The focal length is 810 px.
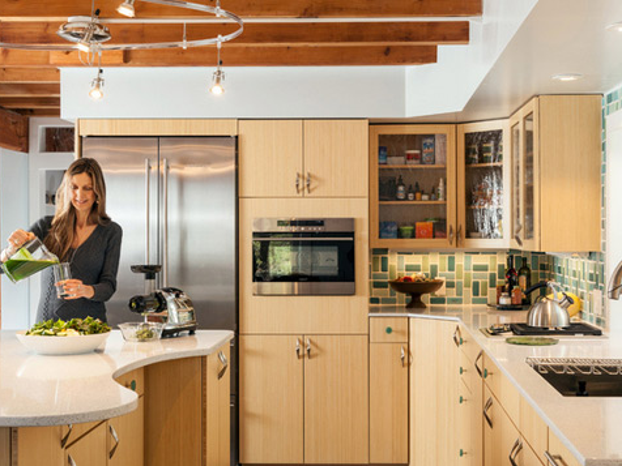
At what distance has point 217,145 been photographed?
190 inches

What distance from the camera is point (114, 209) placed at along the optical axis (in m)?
4.83

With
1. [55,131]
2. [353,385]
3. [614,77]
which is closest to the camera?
[614,77]

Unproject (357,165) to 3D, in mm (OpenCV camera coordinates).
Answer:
(276, -403, 4813)

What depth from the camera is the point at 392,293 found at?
5.37m

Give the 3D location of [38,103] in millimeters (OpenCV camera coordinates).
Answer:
(-2002, -951, 6033)

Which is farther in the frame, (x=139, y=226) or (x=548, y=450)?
(x=139, y=226)

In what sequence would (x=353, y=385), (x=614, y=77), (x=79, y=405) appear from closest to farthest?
1. (x=79, y=405)
2. (x=614, y=77)
3. (x=353, y=385)

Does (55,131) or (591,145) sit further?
(55,131)

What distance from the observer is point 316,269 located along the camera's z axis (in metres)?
4.83

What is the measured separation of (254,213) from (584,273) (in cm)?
191

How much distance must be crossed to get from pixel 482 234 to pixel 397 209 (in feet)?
1.81

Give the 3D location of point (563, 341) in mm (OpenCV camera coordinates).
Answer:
(1116, 479, 3548)

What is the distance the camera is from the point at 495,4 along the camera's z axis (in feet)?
10.1

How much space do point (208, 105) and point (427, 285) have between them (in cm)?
172

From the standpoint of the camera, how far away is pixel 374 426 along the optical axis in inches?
189

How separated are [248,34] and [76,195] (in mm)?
1165

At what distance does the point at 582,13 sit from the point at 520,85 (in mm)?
1272

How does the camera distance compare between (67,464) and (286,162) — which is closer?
(67,464)

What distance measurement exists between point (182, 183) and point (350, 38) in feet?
4.78

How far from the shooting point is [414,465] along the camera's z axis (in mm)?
4760

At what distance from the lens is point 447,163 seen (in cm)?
497

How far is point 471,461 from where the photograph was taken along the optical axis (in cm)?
415
